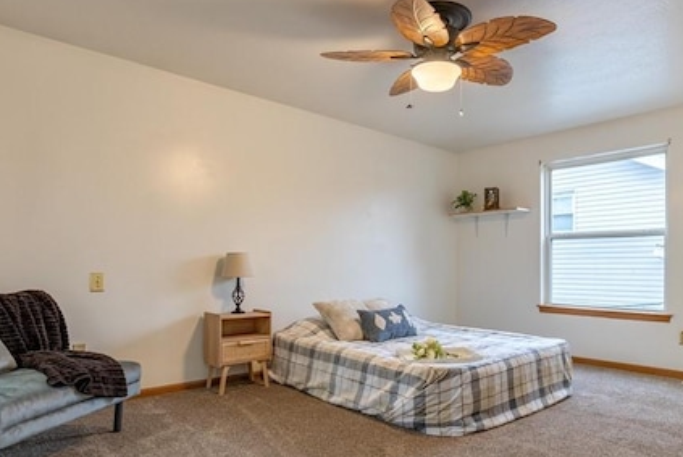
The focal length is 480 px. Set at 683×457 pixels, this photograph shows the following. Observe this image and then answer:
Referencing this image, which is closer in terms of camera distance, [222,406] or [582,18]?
[582,18]

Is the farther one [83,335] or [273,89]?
[273,89]

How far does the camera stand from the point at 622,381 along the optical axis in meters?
3.83

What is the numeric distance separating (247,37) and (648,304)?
4.07 m

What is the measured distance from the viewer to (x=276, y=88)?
4074 mm

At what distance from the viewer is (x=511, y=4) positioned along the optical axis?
8.61 feet

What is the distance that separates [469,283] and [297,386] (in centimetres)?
282

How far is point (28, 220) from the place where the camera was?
3.28 m

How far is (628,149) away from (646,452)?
303 centimetres

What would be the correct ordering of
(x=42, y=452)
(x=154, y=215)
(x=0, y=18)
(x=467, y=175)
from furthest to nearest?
1. (x=467, y=175)
2. (x=154, y=215)
3. (x=0, y=18)
4. (x=42, y=452)

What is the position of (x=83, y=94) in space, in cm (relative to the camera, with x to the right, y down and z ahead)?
(-174, -90, 352)

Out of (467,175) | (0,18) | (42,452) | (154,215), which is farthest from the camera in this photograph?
(467,175)

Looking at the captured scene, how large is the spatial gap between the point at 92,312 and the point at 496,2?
3.22 m

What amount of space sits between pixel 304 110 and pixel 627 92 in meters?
2.78

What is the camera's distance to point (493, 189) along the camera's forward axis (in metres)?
5.38

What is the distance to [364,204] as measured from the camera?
506 cm

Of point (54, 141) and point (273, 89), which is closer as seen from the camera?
point (54, 141)

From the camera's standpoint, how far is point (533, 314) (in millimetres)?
5025

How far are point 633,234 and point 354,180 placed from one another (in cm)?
277

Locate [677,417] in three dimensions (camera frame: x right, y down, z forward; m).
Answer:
(2.20, 1.24, 2.90)

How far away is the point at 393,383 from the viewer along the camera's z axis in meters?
2.92

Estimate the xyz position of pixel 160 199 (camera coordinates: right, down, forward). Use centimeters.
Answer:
(-135, -21, 380)

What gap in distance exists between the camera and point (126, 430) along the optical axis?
287 centimetres
